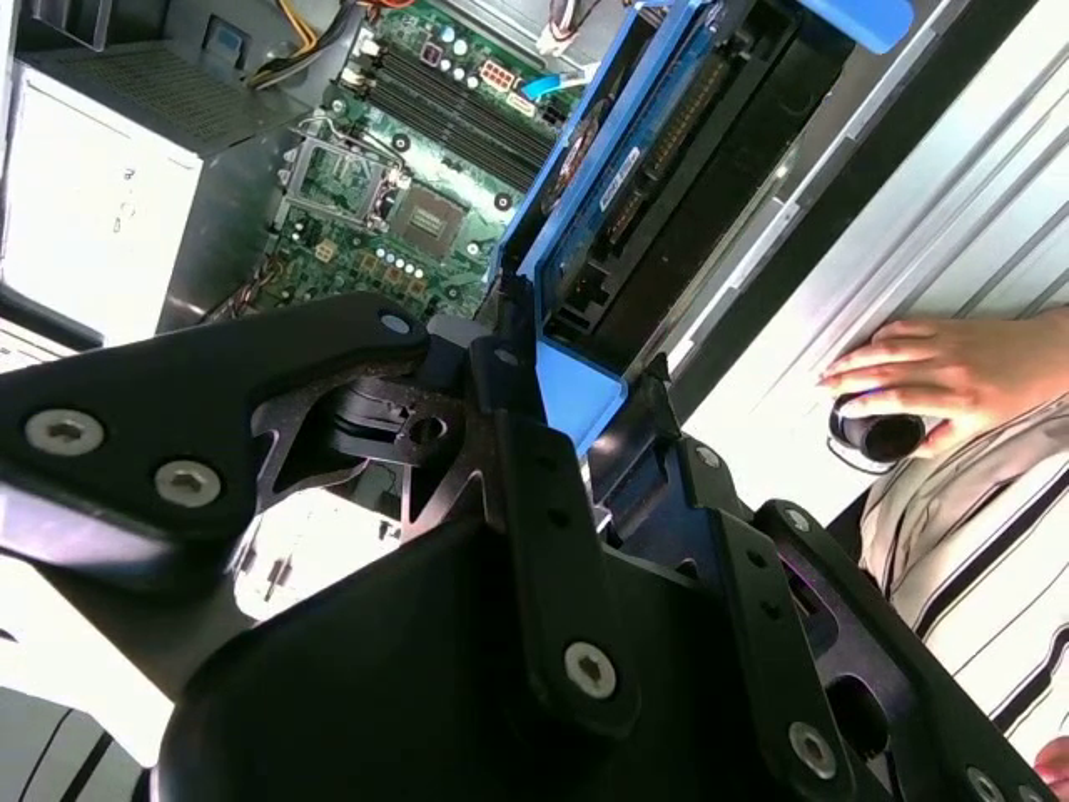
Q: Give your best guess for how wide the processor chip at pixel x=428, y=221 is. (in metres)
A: The processor chip at pixel x=428, y=221: about 0.041 m.
